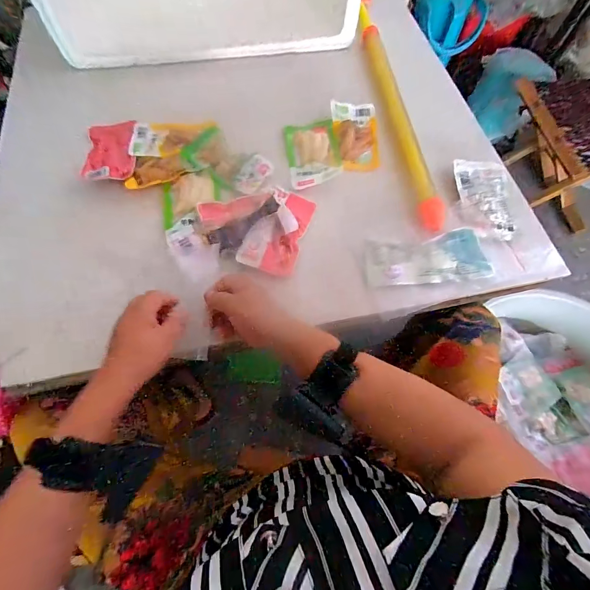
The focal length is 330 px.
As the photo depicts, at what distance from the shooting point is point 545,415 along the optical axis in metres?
0.719

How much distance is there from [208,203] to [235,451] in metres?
0.329

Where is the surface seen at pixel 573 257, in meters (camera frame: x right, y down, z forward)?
(0.905, -0.120, 1.076)

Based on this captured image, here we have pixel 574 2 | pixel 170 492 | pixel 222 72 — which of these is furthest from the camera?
pixel 574 2

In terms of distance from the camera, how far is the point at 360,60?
65.7 centimetres

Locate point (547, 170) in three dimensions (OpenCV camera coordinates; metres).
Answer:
(0.768, -0.379, 1.007)

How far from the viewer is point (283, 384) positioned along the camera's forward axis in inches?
13.49

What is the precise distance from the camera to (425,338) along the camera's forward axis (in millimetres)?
442

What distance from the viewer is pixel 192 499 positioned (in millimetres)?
298

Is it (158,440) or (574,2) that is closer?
(158,440)

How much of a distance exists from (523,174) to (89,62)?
121.2 centimetres

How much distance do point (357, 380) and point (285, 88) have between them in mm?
649

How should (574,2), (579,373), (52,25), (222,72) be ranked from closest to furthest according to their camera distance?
(52,25), (222,72), (579,373), (574,2)

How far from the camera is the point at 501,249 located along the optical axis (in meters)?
0.441

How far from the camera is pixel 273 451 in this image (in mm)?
324

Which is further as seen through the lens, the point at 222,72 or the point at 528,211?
the point at 222,72

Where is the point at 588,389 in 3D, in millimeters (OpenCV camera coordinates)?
(669, 214, 756)

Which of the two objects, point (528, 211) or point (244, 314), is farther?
point (528, 211)

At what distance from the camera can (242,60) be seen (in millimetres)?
681

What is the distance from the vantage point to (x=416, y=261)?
446mm

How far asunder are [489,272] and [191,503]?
0.434 meters

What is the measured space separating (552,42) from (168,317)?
1.306 meters

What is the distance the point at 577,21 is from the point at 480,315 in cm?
101.1
